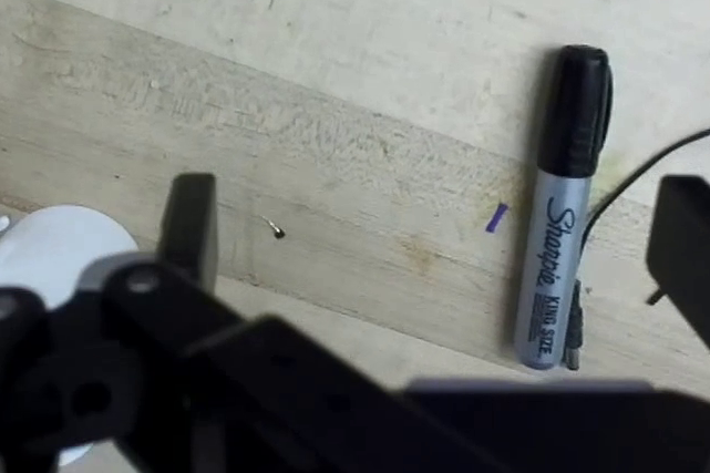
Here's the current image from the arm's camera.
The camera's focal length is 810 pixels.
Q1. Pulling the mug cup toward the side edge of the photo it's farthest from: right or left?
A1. right

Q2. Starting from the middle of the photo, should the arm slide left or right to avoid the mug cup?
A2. right

